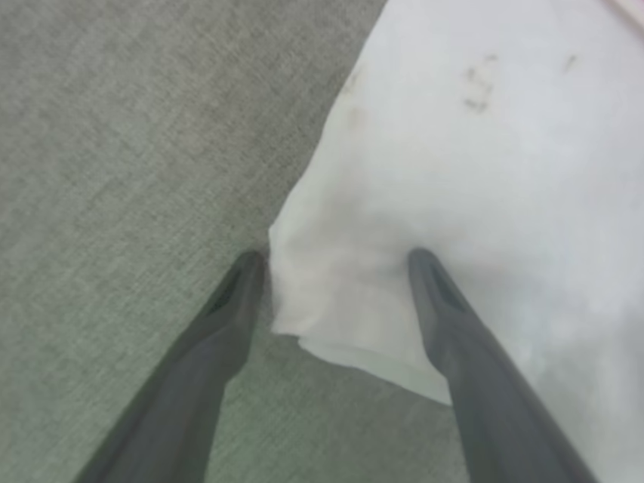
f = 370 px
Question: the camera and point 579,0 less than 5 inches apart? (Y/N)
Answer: Y

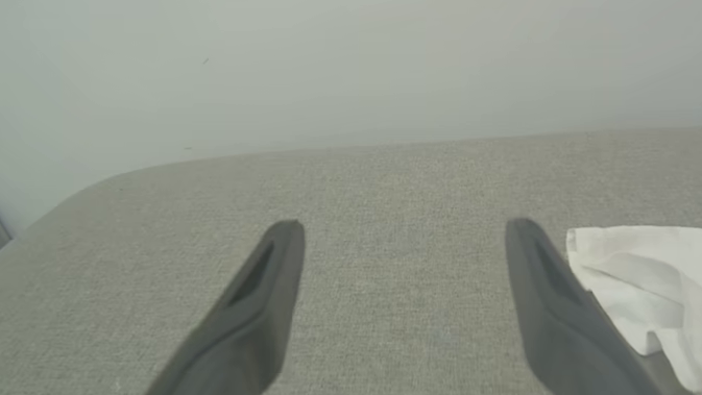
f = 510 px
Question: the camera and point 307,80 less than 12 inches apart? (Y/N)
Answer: N

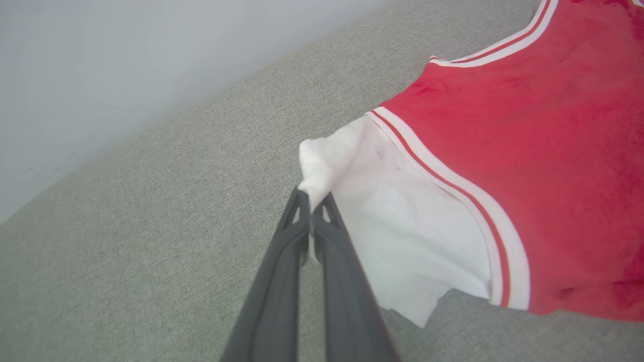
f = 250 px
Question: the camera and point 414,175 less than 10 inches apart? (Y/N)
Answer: Y

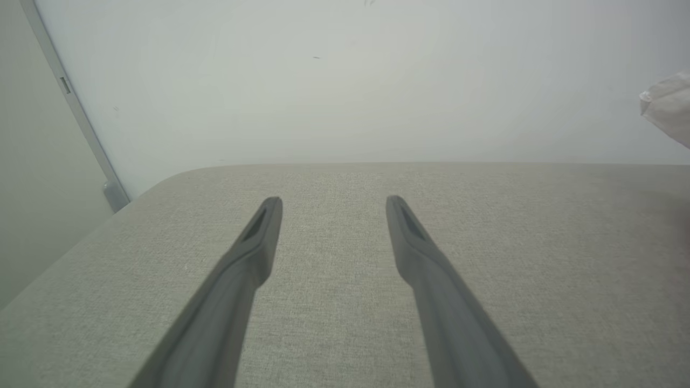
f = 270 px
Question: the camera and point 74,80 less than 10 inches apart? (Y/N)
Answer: N

